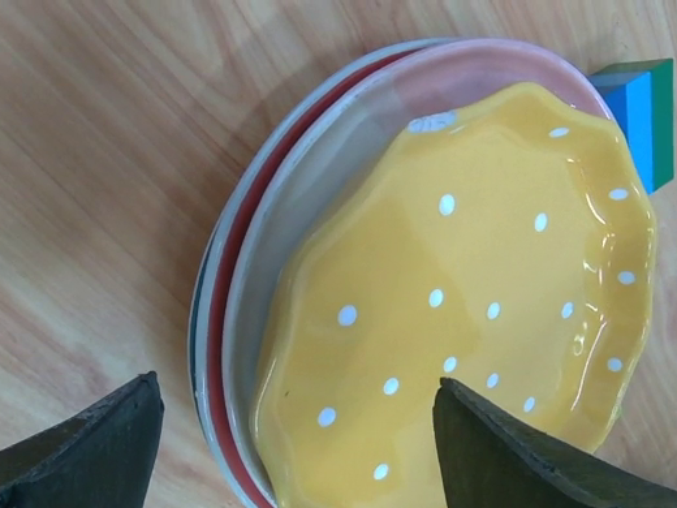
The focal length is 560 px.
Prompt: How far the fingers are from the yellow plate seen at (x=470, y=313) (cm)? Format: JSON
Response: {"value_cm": 10}

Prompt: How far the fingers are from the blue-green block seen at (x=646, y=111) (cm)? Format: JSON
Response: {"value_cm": 24}

